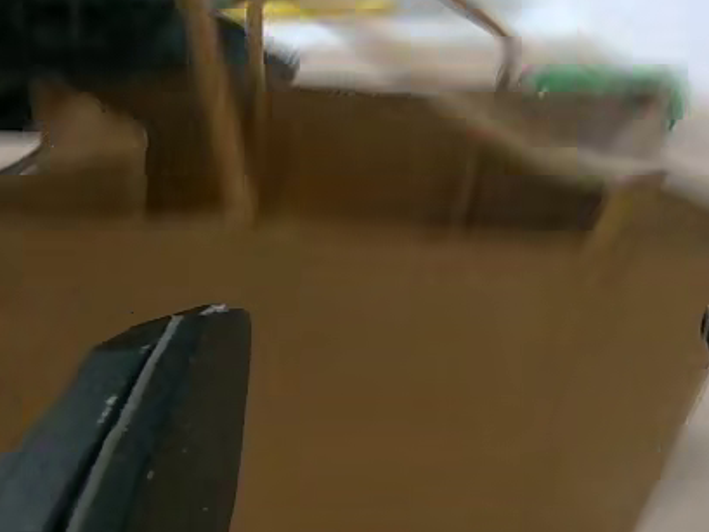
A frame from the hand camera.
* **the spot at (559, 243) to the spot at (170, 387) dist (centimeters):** 11.5
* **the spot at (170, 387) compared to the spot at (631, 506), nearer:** spot at (170, 387)
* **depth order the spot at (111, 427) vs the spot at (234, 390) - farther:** spot at (234, 390)
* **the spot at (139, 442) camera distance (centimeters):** 6.3
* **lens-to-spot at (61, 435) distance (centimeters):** 6.4
